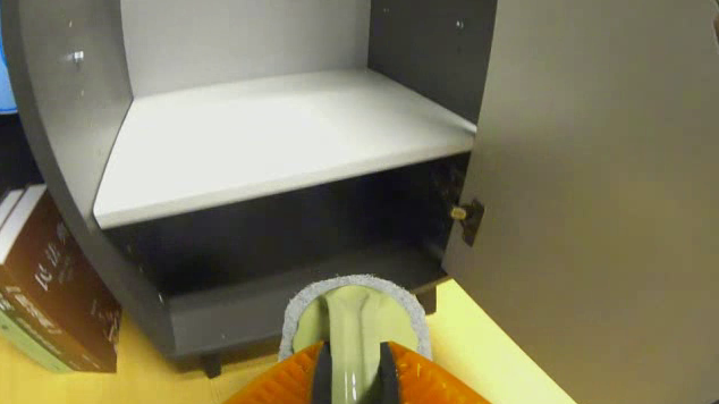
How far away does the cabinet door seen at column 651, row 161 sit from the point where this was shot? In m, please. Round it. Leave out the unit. 0.18
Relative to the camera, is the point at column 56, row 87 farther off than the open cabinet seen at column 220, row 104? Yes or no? No
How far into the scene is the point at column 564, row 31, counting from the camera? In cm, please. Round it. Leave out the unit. 21
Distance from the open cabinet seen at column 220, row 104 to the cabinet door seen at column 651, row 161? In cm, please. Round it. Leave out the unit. 42
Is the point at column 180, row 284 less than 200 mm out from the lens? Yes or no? No
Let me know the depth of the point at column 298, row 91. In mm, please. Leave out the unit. 432
